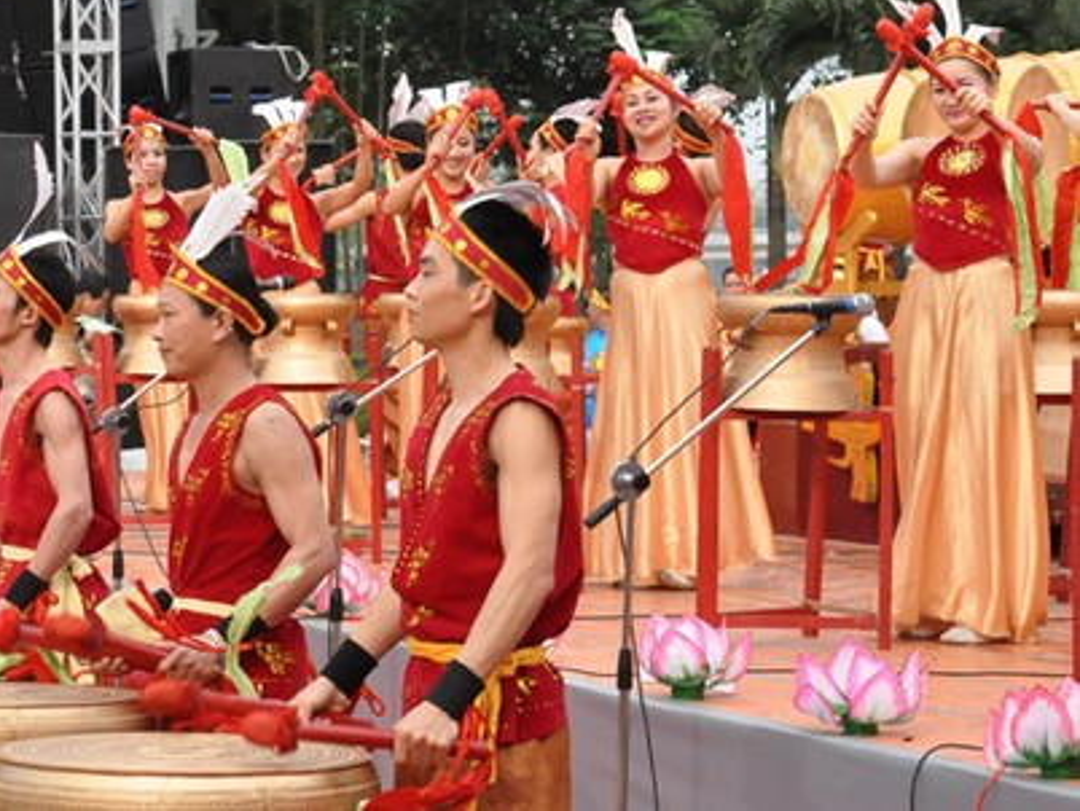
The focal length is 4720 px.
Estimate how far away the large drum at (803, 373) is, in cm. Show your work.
Edge pixels: (718, 316), (862, 316)
Real size parallel to the image plane ≈ 33.5 cm
Size in the image = 862 − 718 = 144 px
Depth = focal length × real size ÷ size in the image = 4720 × 33.5 ÷ 144 = 1098.1 cm
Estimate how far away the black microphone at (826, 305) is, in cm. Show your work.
Edge pixels: (767, 309), (874, 305)
Real size parallel to the image plane ≈ 22.8 cm
Size in the image = √((874 − 767)² + (309 − 305)²) = 107 px
Depth = focal length × real size ÷ size in the image = 4720 × 22.8 ÷ 107 = 1005.8 cm
